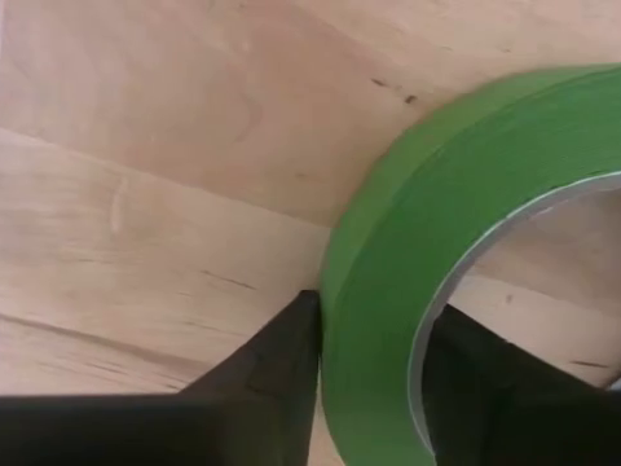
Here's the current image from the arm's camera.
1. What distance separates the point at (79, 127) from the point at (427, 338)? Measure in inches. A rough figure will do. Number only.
3
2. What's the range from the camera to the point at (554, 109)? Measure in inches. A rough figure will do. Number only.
3
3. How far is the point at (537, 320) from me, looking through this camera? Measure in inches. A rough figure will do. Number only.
4
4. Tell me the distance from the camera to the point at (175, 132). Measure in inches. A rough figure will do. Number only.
4
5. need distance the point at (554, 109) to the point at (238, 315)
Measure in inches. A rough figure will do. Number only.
3
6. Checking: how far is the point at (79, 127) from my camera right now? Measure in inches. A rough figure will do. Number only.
4
